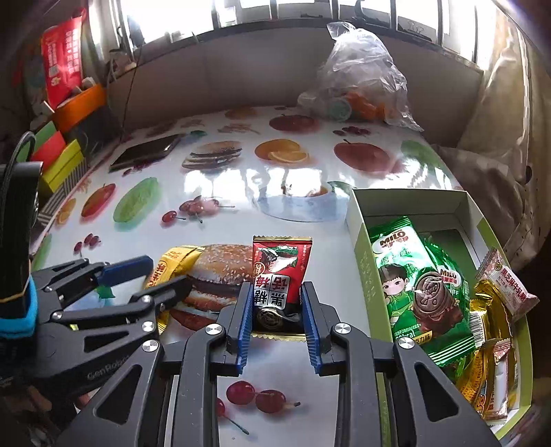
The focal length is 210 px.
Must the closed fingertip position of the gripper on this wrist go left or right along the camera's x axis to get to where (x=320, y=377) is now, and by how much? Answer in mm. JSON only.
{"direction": "right", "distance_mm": 29}

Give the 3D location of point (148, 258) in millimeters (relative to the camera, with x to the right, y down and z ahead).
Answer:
(-116, 22, 169)

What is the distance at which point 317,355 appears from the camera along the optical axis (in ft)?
0.224

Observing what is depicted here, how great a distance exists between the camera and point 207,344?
0.068 meters

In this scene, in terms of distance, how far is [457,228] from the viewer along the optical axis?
16.9 centimetres

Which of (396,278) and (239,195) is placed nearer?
(396,278)

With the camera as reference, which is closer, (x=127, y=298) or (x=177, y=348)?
(x=177, y=348)

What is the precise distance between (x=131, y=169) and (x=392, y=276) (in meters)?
0.426

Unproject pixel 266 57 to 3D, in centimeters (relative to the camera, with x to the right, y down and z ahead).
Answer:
(-1.9, -40.2, 35.9)

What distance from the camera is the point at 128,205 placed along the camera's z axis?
24.7cm

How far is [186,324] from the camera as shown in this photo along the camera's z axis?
14.5 centimetres

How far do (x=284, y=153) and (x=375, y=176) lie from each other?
12.7cm

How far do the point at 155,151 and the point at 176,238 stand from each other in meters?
0.234

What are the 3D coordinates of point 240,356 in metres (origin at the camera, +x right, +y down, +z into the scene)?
(-0.013, 0.046, 0.070)

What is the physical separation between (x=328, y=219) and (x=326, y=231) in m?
0.015

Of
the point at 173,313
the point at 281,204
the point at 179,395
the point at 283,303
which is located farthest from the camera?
the point at 281,204

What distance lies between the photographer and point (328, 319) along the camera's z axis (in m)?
0.085

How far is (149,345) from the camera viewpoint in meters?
0.063

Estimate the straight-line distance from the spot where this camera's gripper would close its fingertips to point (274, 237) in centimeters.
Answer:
3.4

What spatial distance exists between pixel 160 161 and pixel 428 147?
47.1 cm

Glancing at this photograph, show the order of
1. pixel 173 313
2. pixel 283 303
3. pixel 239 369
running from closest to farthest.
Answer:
pixel 239 369, pixel 283 303, pixel 173 313

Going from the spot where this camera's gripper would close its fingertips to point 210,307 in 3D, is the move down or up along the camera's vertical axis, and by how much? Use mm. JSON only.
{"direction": "down", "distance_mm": 21}

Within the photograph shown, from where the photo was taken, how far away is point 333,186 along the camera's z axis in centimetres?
22.6

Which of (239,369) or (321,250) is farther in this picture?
(321,250)

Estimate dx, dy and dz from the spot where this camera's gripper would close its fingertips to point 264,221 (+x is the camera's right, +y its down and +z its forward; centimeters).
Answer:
(-1.1, -4.8, 7.4)

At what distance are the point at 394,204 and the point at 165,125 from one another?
53.8 cm

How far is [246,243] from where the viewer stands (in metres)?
0.188
